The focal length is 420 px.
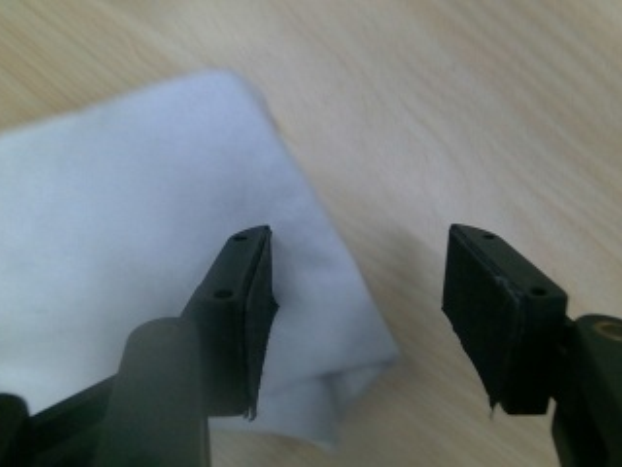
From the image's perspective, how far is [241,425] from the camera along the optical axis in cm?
13.4

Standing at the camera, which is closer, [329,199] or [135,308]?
[135,308]

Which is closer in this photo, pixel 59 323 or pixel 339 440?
pixel 59 323

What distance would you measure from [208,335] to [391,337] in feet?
0.254

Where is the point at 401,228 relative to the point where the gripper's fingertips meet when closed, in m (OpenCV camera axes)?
(0.016, -0.008, 0.018)

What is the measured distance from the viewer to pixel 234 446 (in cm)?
13.5

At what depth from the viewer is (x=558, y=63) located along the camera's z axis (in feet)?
0.416

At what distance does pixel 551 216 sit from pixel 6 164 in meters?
0.172

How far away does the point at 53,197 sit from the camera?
11.3 centimetres

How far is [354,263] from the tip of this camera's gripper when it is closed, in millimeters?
20

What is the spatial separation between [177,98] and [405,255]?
86 millimetres

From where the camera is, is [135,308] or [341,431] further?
[341,431]

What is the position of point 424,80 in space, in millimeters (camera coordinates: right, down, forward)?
(35, -47, 129)

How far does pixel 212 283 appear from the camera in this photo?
0.243 ft

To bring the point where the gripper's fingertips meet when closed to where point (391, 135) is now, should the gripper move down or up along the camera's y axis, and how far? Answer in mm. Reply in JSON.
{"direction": "up", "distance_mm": 37}

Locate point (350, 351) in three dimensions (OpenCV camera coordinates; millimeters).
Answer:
(12, 37, 131)

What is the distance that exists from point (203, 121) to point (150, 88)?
20 mm

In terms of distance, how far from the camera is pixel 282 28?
131 mm

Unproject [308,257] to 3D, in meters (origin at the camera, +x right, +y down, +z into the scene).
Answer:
(-0.001, 0.007, 0.120)

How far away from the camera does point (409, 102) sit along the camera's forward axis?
129 millimetres

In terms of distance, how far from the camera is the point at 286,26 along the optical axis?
0.130m

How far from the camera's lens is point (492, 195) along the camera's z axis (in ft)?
0.423

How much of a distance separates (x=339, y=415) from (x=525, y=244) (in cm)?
7.9

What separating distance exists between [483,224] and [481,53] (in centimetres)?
5.3

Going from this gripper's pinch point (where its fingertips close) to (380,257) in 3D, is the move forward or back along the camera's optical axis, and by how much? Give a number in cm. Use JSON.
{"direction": "forward", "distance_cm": 1.9}
